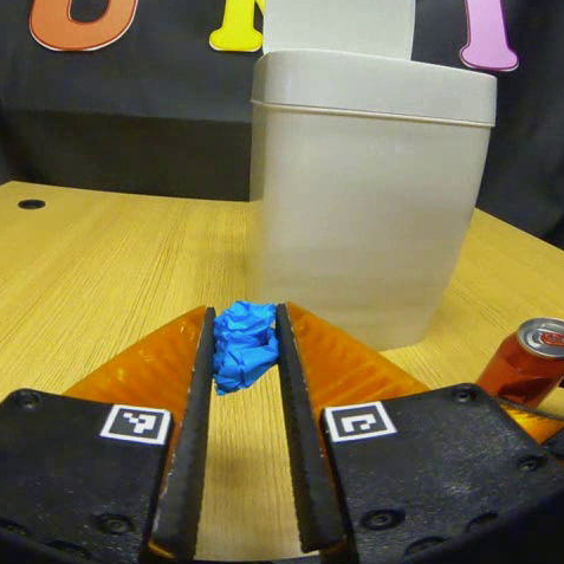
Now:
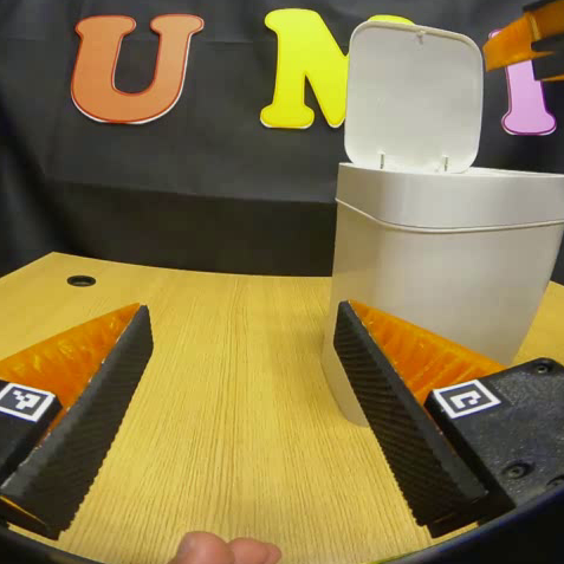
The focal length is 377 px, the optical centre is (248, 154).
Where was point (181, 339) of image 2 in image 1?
[111, 256]
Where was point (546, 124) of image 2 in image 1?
[508, 61]
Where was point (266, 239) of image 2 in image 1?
[213, 163]
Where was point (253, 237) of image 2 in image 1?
[200, 161]
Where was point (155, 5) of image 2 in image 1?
out of view
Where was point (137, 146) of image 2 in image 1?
[90, 71]
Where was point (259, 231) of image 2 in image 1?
[206, 155]
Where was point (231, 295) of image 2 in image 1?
[172, 215]
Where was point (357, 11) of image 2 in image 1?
out of view
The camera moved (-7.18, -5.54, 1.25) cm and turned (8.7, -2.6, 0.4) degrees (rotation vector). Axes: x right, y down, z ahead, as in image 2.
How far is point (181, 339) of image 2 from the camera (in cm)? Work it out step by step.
Same point in image 1: (111, 256)
Lens distortion: too large to triangulate
Depth ≈ 42.3 cm
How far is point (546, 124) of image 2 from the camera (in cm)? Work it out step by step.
Same point in image 1: (508, 61)
Lens distortion: too large to triangulate
Depth ≈ 68.0 cm
